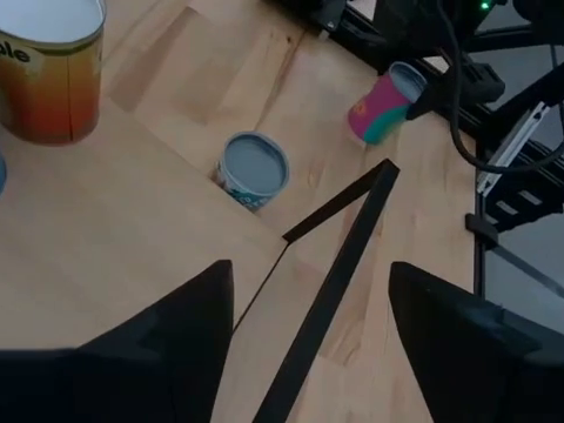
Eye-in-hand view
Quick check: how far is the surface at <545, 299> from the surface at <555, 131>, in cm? 170
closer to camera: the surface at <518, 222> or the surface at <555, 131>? surface at <518, 222>
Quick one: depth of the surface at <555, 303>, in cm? 200
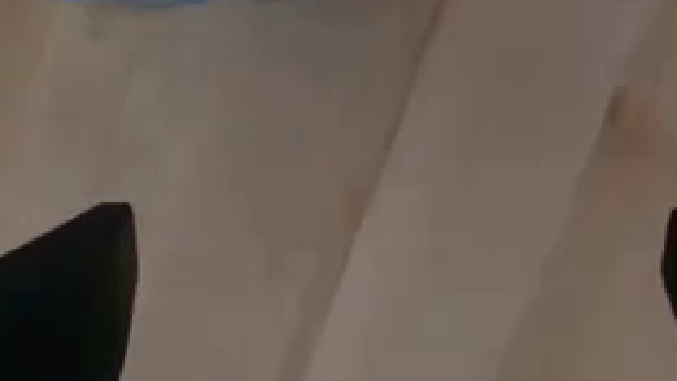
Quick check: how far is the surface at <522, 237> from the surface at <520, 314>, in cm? 2
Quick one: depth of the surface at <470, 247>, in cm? 22
